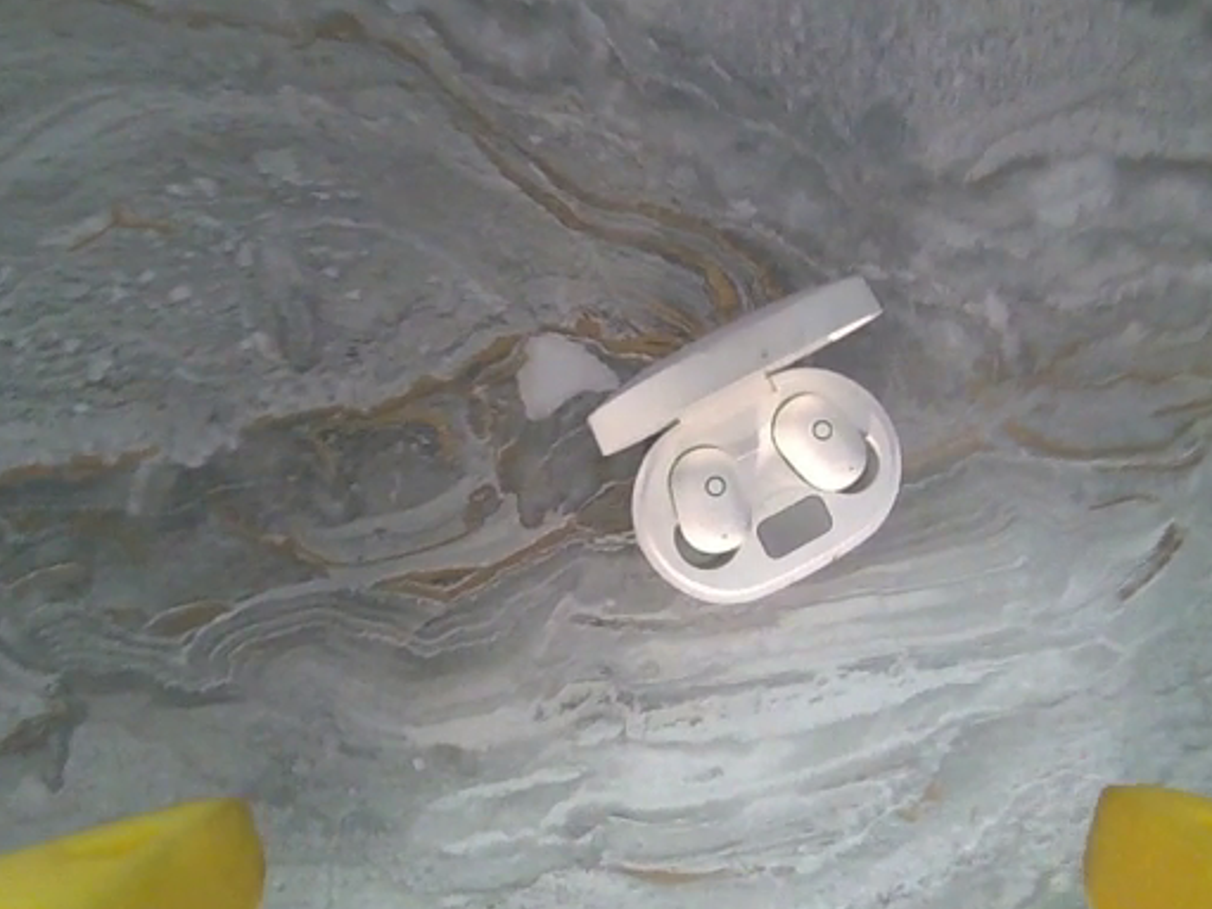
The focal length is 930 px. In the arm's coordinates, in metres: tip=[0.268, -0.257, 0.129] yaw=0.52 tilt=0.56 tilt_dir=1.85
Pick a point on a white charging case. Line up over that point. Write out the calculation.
White charging case: at (764, 518)
Spot straight below the gripper: (592, 705)
Gap right in the picture: about 0.034 m
Gap up in the picture: about 0.039 m
Picture right, in the arm's axes = (cos(yaw), sin(yaw)) = (cos(0.52), sin(0.52)) = (0.868, 0.497)
Picture up, in the arm's axes = (-sin(yaw), cos(yaw)) = (-0.497, 0.868)
Move = gap right * picture right + gap up * picture up = 0.034 * (0.868, 0.497) + 0.039 * (-0.497, 0.868) = (0.010, 0.051) m
Target = tip + move = (0.268, -0.257) + (0.010, 0.051) = (0.278, -0.206) m
Distance to move = sqrt(0.010^2 + 0.051^2) = 0.052 m
Lined up before the move (within 0.02 m)? 0.052 >= 0.02, so no
